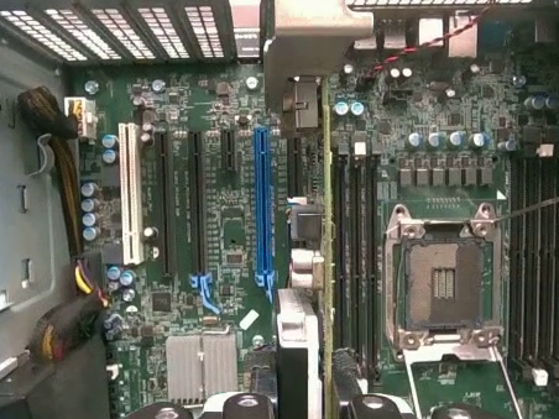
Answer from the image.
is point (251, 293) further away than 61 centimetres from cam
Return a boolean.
false

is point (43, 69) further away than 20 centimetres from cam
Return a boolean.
true

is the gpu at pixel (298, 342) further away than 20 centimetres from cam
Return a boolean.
false

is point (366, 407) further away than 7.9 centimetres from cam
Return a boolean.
true

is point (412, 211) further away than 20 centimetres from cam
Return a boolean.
true

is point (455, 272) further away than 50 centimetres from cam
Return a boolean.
false

